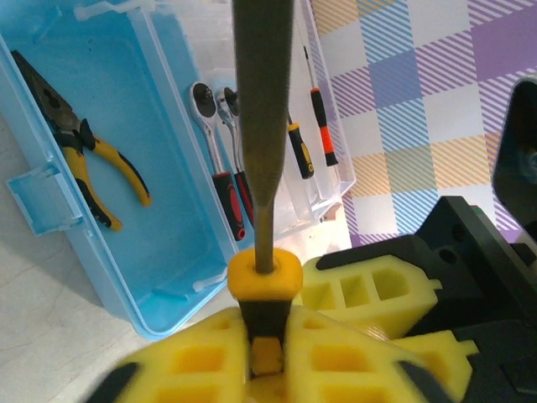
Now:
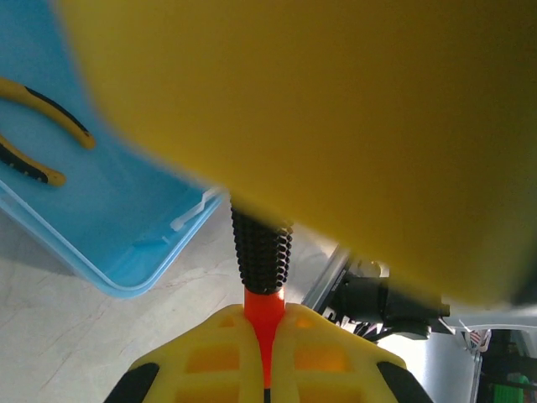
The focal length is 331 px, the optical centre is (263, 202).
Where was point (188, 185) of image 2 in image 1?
[205, 250]
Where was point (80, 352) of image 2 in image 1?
[86, 375]
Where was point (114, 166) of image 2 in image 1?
[156, 223]
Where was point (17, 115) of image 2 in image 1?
[102, 169]
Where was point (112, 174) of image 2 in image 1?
[154, 228]
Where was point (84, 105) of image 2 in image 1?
[149, 170]
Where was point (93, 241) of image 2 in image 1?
[124, 281]
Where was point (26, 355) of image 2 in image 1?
[46, 368]
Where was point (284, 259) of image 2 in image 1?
moved
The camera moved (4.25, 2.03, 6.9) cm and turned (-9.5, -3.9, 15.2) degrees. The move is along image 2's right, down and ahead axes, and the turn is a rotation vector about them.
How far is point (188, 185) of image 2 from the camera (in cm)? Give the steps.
Match in image 1: (205, 250)
Lens distortion: small
Without the rotation = (205, 250) rotated by (9.5, 3.9, -15.2) degrees = (235, 205)
Shift in x = 235 - 188 = 47 px
Pixels from centre = 235 - 263 = -28 px
Depth = (focal length × move right - pixels from centre × move ahead) / shift = (331 × 4.25 - (-28) × 6.9) / 47 = (1406.75 - (-193.2)) / 47 = 1599.95 / 47 = 34.0 cm
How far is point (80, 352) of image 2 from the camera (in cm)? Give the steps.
Match in image 1: (86, 375)
Lens distortion: small
Without the rotation = (86, 375) rotated by (9.5, 3.9, -15.2) degrees = (165, 339)
Shift in x = 165 - 80 = 85 px
Pixels from centre = 165 - 263 = -98 px
Depth = (focal length × move right - pixels from centre × move ahead) / shift = (331 × 4.25 - (-98) × 6.9) / 85 = (1406.75 - (-676.2)) / 85 = 2082.95 / 85 = 24.5 cm
